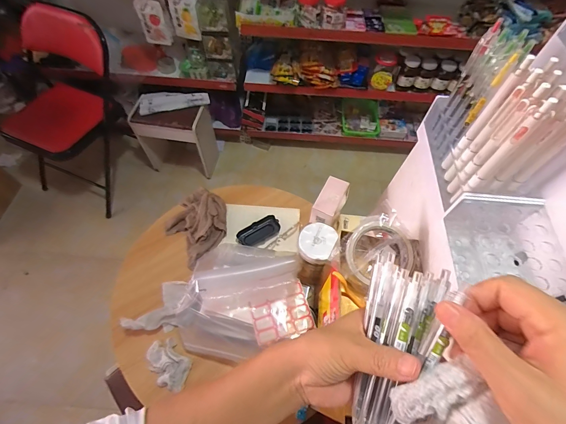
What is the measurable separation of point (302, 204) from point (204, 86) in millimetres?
1025

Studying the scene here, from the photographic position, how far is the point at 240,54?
1493 millimetres

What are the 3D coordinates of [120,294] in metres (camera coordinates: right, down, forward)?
(-0.371, 0.187, 0.682)

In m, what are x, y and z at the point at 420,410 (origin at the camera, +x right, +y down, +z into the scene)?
(0.089, 0.129, 0.195)

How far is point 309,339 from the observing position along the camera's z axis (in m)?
0.264

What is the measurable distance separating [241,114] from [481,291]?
160.2cm

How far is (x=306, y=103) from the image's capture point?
5.550 feet

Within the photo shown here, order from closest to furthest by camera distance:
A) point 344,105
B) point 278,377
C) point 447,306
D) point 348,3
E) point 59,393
1. point 447,306
2. point 278,377
3. point 59,393
4. point 348,3
5. point 344,105

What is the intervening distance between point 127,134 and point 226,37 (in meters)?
0.774

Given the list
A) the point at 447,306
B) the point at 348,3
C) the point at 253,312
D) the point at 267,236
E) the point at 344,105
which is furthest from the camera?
the point at 344,105

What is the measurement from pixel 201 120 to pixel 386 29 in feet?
2.921

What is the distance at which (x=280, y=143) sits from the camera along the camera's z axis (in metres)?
1.726

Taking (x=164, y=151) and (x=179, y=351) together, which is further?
(x=164, y=151)

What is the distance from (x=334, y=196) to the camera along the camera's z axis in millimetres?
602

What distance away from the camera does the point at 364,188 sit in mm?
1884

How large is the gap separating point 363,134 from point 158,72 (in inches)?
44.00

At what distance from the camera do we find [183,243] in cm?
74.8

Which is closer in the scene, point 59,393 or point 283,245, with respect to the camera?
point 283,245

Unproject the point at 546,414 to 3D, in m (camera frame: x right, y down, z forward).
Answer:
(0.131, 0.101, 0.149)

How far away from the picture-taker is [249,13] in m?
1.281

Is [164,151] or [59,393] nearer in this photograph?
[59,393]

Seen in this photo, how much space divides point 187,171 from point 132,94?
1.592ft

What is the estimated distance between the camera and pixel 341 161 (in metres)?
1.798
